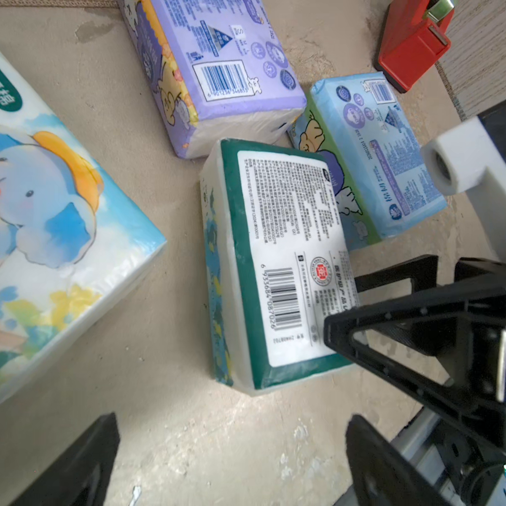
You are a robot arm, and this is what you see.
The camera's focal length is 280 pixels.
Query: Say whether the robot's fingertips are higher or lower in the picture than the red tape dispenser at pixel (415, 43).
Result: lower
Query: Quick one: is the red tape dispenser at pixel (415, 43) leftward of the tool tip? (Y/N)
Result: N
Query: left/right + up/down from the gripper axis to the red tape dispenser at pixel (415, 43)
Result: 20.6 cm right / 13.6 cm up
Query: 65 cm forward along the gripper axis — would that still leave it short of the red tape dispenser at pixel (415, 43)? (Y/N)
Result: N
